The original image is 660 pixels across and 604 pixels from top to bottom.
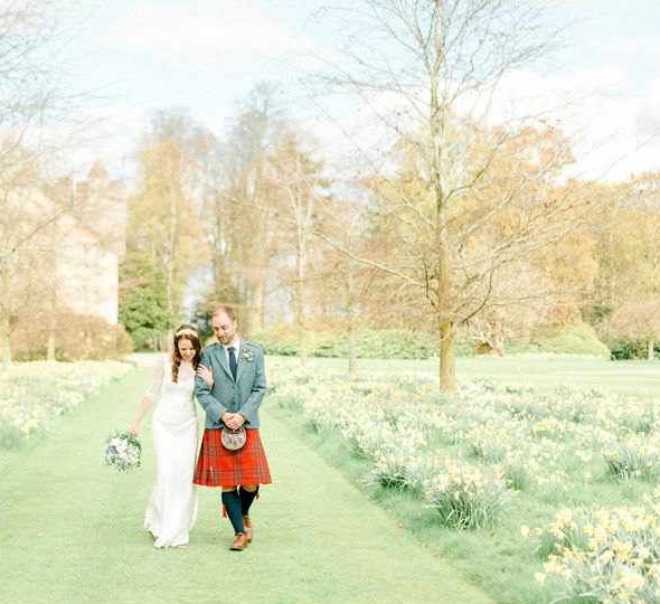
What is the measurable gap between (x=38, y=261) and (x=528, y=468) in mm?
20978

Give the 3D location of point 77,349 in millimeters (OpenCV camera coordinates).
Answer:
(-10418, 1959, 38155)

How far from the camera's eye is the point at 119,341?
132ft

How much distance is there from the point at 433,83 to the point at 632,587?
13384mm

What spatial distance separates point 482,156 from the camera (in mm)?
17461

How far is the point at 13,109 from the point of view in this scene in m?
13.6

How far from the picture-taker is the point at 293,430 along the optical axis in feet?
52.4

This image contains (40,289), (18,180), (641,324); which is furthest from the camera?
(641,324)

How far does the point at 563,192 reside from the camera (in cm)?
1619

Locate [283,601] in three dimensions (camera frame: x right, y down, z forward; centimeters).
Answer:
(-29, 186, 579)

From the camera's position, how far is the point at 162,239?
197 ft

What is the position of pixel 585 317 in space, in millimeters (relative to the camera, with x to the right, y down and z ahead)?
(16083, 944, 58103)

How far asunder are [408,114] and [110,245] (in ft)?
46.0

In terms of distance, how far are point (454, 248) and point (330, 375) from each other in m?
9.84

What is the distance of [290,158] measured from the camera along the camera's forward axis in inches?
937

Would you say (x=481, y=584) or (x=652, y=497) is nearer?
(x=481, y=584)

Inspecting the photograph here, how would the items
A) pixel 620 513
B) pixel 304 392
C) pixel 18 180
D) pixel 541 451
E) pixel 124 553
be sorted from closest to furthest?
1. pixel 620 513
2. pixel 124 553
3. pixel 541 451
4. pixel 18 180
5. pixel 304 392

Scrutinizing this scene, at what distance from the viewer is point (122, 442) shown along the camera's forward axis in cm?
785

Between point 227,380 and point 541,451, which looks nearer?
point 227,380

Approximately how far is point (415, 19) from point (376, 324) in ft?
19.9

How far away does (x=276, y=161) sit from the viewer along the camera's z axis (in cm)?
2530

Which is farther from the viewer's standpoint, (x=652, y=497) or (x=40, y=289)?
(x=40, y=289)

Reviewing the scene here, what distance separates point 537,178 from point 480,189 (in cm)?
196
